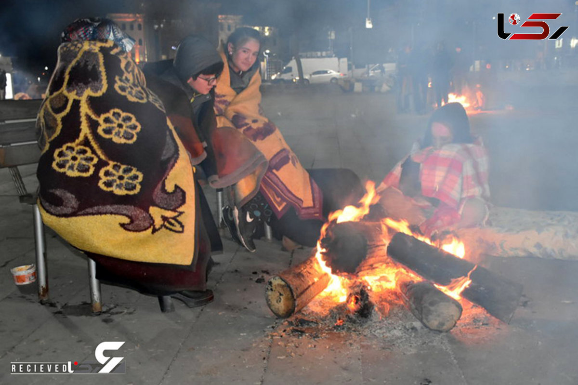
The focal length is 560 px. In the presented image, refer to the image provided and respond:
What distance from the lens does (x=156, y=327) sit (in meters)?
2.74

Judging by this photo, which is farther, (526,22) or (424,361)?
(526,22)

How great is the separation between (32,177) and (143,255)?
5.01 meters

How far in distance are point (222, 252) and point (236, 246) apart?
73 cm

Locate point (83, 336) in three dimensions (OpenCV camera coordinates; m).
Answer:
(-0.97, 0.68, 2.62)

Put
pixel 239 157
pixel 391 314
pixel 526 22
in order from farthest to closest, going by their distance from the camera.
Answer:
1. pixel 526 22
2. pixel 239 157
3. pixel 391 314

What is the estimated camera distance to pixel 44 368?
7.64 feet

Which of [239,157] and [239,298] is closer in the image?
[239,298]

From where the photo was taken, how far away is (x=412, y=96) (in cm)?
1381

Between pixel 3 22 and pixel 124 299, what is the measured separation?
1834 centimetres

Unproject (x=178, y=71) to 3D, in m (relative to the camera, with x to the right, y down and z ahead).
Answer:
(-0.66, -0.72, 3.32)

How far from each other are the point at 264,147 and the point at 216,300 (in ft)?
4.50

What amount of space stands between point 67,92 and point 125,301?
1195 mm

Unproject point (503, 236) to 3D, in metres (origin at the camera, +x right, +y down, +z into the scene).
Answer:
(1.48, 0.31, 3.83)

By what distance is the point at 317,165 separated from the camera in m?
7.39

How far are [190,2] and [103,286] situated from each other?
677 centimetres

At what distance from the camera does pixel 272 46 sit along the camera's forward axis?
1934 inches

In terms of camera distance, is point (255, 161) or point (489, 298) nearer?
point (489, 298)

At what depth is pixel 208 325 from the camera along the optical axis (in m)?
2.77

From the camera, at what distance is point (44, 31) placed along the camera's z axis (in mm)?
18141

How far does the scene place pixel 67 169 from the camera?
2469 mm

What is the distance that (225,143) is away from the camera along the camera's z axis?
386 centimetres

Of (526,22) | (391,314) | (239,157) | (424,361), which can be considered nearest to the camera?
(424,361)
